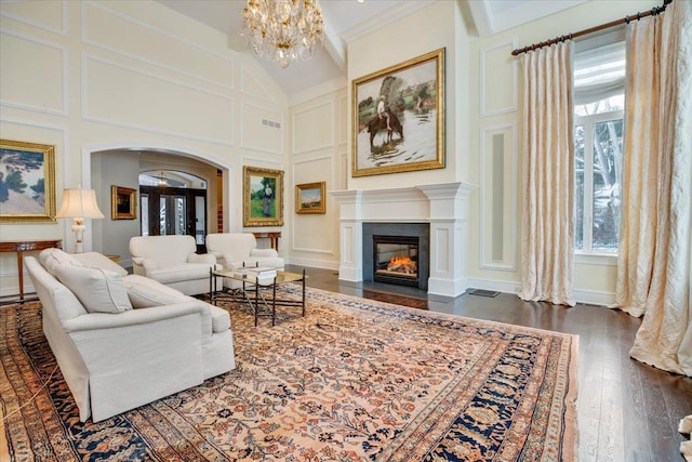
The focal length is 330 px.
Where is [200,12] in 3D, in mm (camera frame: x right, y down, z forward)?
(-2707, -4066, 6219)

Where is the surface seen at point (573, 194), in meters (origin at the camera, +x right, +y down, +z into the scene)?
(2.93, -0.47, 4.30)

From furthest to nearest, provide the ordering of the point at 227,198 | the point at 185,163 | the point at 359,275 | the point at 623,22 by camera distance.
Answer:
the point at 185,163 > the point at 227,198 > the point at 359,275 > the point at 623,22

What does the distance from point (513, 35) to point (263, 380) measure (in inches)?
218

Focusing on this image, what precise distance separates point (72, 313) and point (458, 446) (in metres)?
2.17

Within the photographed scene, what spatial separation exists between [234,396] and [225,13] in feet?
22.2

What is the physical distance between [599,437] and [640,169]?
11.6ft

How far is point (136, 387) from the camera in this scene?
1.99 m

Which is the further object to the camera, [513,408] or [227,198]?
[227,198]

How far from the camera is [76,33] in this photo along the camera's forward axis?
5.09 m

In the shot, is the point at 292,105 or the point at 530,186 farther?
the point at 292,105

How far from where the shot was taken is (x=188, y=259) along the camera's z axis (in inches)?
208

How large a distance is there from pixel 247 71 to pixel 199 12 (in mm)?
1334

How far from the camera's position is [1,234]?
462 centimetres

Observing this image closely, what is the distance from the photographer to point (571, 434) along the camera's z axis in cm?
175

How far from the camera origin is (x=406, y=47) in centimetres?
543

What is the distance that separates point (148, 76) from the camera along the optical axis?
19.2ft

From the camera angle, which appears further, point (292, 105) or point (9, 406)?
point (292, 105)

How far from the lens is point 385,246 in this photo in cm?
593

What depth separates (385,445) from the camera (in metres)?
1.69

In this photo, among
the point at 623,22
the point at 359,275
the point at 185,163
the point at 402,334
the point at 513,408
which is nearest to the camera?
the point at 513,408

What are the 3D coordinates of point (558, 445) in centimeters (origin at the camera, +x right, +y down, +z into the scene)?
(106, 107, 167)

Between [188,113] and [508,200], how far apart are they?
5.90 m
